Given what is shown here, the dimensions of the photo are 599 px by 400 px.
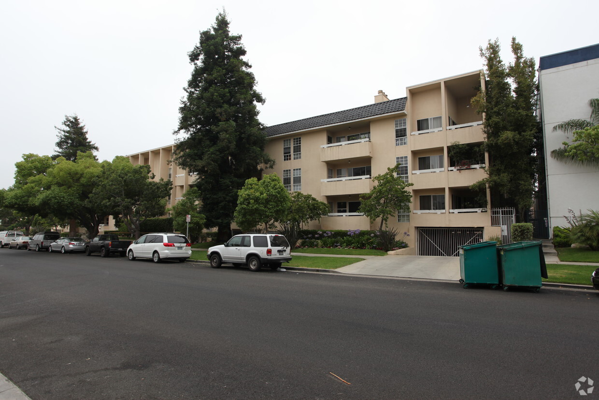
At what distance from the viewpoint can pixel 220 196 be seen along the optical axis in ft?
90.8

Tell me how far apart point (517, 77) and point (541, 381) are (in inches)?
832

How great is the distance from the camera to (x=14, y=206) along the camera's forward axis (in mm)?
28938

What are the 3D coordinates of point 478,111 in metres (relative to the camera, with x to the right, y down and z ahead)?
(10.66, -5.24, 21.05)

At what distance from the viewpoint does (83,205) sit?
29.6m

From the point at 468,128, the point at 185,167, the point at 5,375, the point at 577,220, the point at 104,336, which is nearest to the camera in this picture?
the point at 5,375

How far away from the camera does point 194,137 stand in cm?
2822

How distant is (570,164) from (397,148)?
32.8 feet

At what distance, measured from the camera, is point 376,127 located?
26609mm

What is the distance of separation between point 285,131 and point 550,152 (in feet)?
62.6

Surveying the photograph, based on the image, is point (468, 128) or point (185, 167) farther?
point (185, 167)

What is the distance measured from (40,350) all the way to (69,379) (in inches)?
62.8

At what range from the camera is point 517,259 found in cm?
995

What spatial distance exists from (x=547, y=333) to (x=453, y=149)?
18.6m

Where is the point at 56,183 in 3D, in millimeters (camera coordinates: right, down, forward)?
(-20665, -1395, 30031)

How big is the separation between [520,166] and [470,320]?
1651 cm

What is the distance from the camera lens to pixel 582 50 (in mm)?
20422

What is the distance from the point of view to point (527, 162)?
20203 mm

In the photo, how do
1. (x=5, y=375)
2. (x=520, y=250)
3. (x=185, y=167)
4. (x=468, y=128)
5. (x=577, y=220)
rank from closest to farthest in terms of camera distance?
1. (x=5, y=375)
2. (x=520, y=250)
3. (x=577, y=220)
4. (x=468, y=128)
5. (x=185, y=167)

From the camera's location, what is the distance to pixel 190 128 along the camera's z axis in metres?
28.9

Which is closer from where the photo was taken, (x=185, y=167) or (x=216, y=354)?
(x=216, y=354)

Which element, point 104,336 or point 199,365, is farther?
point 104,336

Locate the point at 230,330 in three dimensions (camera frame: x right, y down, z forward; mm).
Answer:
(-1230, 2315, 6273)
